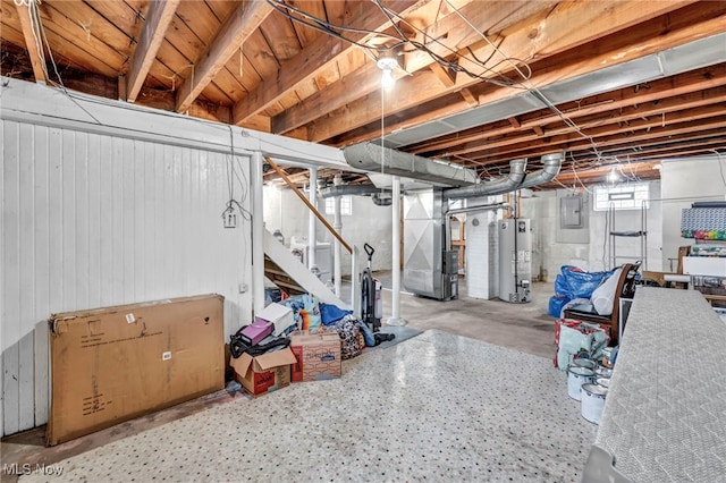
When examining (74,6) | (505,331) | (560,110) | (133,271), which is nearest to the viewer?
(74,6)

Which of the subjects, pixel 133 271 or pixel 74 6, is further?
pixel 133 271

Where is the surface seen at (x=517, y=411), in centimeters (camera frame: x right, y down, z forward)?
(112, 122, 231)

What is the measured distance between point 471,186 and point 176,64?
4596 millimetres

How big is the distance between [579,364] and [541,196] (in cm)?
685

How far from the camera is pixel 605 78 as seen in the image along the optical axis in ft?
7.31

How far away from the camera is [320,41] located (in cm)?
203

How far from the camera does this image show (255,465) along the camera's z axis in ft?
5.85

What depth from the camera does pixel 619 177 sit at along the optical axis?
611 cm

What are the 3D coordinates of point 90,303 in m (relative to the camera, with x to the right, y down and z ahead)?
(-1.97, 0.45, 2.31)

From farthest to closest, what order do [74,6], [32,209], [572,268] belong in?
[572,268]
[32,209]
[74,6]

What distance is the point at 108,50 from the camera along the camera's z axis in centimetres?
212

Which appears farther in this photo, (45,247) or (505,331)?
(505,331)

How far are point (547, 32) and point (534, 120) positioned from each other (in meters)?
1.43

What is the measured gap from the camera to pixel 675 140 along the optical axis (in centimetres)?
389

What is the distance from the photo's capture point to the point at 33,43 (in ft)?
5.46

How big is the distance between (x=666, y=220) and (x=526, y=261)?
2067mm

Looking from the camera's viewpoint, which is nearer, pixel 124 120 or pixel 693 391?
pixel 693 391

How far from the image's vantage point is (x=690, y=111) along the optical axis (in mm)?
3033

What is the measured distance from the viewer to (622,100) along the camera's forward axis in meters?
2.64

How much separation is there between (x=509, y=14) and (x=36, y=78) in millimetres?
2894

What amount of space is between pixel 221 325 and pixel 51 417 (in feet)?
3.53

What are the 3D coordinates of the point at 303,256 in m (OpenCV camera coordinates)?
(-1.18, 0.30, 6.35)
